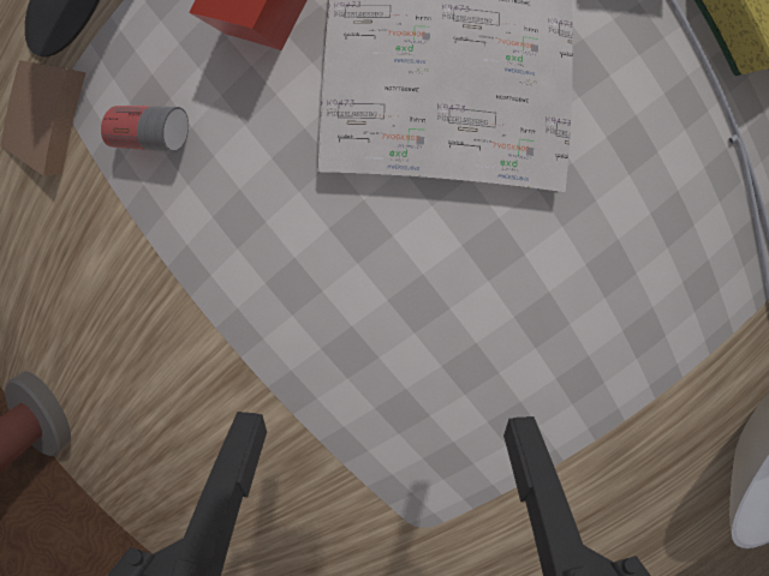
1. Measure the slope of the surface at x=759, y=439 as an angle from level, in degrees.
Approximately 59 degrees
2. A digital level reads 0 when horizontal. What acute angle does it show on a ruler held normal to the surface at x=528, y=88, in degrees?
Approximately 90 degrees
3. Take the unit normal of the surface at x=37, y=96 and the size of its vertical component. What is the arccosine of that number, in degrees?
Approximately 10 degrees
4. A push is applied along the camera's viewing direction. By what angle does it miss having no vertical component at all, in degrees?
Approximately 73 degrees
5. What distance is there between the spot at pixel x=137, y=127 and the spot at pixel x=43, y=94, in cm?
Approximately 11.9 cm
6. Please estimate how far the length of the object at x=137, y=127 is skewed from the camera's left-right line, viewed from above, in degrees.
Approximately 11 degrees
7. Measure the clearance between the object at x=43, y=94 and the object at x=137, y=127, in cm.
Approximately 5.7 cm
